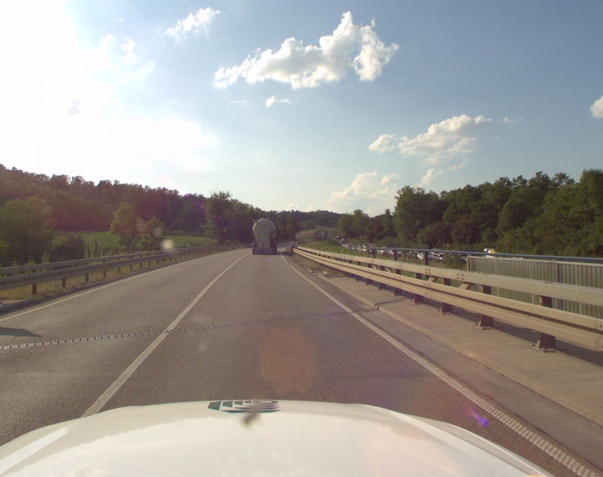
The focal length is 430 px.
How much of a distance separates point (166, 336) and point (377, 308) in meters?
4.84

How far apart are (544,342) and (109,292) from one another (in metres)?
11.2

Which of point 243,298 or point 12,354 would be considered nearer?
point 12,354

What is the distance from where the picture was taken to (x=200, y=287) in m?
13.8

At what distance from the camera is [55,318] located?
840cm

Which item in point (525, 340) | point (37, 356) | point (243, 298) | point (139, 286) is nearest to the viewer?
point (37, 356)

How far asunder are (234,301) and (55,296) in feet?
17.8

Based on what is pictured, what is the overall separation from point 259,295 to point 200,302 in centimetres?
201

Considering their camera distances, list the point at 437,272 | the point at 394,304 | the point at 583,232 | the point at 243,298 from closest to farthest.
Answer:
1. the point at 437,272
2. the point at 394,304
3. the point at 243,298
4. the point at 583,232

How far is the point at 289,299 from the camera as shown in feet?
37.5

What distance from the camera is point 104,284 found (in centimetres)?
1488

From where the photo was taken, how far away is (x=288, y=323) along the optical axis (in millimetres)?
8122

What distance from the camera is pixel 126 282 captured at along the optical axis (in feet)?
51.6

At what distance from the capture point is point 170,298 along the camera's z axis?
11.4 m

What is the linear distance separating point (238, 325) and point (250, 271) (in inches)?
522

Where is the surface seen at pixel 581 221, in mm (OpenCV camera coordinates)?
(41759, -2601, 73176)

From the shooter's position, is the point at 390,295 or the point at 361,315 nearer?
the point at 361,315

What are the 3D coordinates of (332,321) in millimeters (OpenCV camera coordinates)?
(512, 1559, 8403)

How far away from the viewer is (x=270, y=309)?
9.76m

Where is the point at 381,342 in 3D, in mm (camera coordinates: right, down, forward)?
(1117, 1537, 6713)

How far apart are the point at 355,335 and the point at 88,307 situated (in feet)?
21.2

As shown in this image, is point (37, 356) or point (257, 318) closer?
point (37, 356)

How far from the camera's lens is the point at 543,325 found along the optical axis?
212 inches
